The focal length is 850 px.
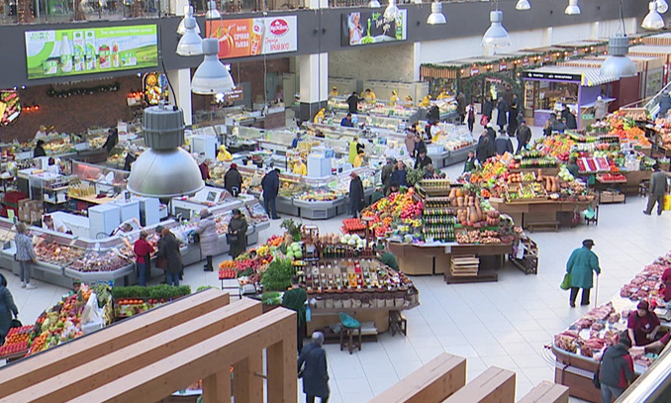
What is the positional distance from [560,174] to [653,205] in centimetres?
182

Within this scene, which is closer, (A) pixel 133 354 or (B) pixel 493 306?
(A) pixel 133 354

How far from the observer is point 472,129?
2394 centimetres

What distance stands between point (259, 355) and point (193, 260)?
1009 centimetres

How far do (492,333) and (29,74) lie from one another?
11574mm

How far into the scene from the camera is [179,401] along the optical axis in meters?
8.71

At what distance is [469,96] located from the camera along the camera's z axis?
28.1 meters

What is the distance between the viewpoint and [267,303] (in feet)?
34.6

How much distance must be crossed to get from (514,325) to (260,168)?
8436mm

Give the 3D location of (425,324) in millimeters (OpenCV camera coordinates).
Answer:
(1190, 1629, 11504)

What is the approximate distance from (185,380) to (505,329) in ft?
26.8

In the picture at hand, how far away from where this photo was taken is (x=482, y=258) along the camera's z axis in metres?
13.3

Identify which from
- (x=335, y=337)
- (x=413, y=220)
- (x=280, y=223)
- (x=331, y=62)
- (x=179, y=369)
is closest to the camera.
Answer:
(x=179, y=369)

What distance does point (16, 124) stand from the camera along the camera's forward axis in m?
21.4

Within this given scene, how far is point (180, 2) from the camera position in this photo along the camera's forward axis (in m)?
20.3

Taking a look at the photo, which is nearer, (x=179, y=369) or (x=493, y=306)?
(x=179, y=369)

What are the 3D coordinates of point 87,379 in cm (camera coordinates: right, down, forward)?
(-102, 73, 353)

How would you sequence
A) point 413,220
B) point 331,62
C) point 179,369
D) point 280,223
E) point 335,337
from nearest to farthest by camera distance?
point 179,369 < point 335,337 < point 413,220 < point 280,223 < point 331,62

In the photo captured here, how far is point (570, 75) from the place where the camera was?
25.1 m

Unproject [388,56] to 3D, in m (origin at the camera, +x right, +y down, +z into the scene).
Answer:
(1.76, -4.82, 28.32)

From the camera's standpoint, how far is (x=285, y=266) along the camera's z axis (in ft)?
36.7

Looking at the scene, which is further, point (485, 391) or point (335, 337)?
point (335, 337)

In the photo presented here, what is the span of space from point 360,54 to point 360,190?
13.7m
